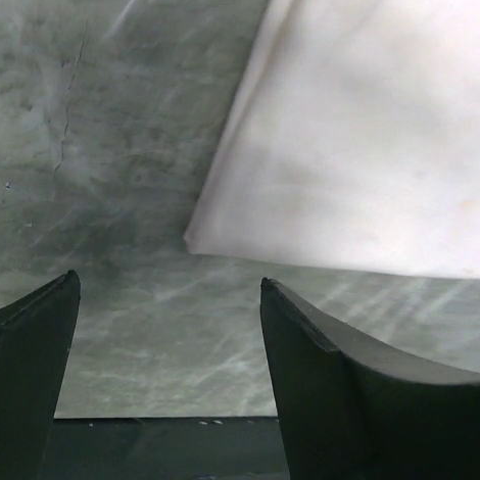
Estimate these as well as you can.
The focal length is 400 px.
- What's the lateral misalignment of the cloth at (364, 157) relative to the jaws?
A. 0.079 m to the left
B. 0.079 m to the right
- B
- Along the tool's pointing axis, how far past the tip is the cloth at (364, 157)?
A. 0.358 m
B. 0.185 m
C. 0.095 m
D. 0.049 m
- D
